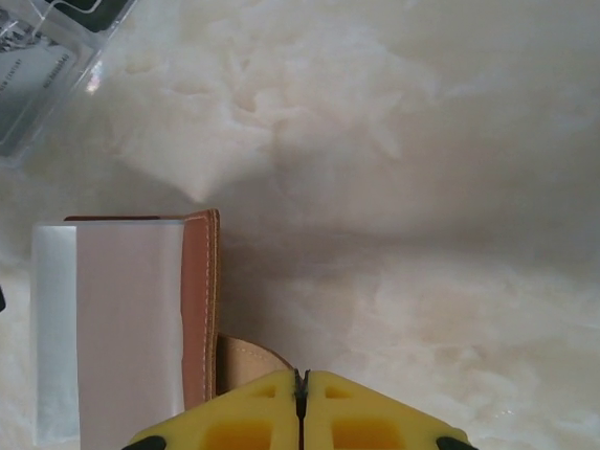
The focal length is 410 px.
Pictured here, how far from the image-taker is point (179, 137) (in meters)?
0.21

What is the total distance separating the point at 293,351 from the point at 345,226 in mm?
59

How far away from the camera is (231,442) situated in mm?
70

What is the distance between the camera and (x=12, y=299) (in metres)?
0.26

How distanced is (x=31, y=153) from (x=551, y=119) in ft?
0.92

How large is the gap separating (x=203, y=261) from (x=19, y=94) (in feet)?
0.63

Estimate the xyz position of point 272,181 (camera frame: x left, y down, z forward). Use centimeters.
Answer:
(1.2, -1.9, 18.4)

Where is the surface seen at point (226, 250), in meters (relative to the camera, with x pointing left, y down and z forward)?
(0.034, 0.012, 0.194)

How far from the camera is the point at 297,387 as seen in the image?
79 millimetres

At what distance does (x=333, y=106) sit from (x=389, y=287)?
3.06 inches

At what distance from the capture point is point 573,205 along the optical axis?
136mm

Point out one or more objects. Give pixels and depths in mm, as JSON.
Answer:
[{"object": "printed card", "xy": [22, 71], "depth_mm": 230}]

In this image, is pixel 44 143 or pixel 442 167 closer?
pixel 442 167

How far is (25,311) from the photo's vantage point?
0.842ft

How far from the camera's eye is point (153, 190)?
21.4 centimetres

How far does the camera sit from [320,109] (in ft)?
0.58

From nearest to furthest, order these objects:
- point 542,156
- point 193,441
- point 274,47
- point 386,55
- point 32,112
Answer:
point 193,441, point 542,156, point 386,55, point 274,47, point 32,112
